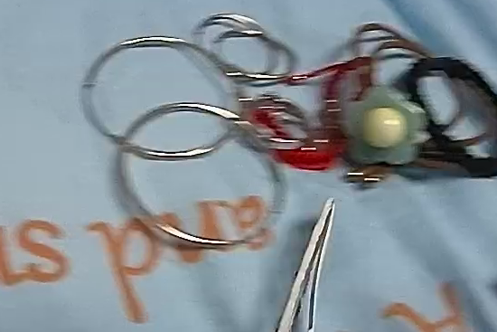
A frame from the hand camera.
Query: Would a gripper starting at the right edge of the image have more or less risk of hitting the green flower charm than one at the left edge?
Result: more
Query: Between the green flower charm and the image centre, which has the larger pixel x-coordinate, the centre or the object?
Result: the object
